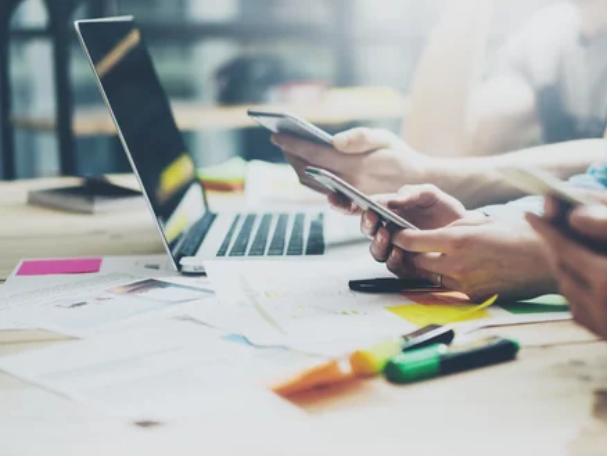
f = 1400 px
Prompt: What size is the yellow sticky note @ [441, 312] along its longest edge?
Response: 79 mm

